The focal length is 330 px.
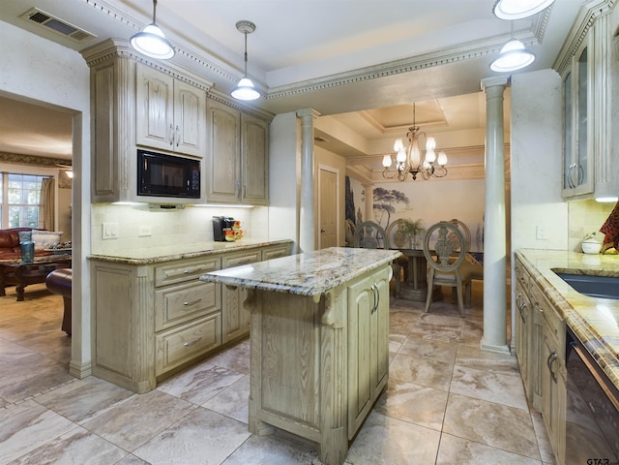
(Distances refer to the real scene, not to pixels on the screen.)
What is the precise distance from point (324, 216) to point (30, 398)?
462 centimetres

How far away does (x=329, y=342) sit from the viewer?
1552 mm

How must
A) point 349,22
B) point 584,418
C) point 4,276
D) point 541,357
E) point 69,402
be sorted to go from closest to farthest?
point 584,418, point 541,357, point 69,402, point 349,22, point 4,276

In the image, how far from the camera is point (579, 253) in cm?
257

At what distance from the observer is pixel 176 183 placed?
2.84 m

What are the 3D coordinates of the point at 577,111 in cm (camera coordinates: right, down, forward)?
(180, -81, 223)

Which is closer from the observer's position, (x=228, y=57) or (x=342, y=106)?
(x=228, y=57)

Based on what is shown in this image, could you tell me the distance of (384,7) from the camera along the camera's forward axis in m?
2.42

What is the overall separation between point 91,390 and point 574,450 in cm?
271

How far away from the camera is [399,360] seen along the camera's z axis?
2.78m

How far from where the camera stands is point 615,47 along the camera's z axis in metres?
1.74

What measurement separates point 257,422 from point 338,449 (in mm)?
477

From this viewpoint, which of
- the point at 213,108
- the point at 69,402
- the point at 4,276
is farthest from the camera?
the point at 4,276

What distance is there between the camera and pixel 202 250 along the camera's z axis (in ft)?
8.98

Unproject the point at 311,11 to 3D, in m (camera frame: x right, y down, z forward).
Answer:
(0.02, -1.64, 2.47)

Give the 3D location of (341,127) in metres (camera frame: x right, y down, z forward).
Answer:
(0.53, -1.71, 5.44)

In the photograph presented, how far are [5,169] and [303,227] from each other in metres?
7.16

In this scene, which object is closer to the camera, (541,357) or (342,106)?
(541,357)

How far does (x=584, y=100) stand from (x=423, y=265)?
9.50ft

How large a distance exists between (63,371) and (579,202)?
4.28 m

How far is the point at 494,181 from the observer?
2.91 m

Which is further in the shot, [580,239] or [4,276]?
[4,276]

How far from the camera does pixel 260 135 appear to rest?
3.94 meters
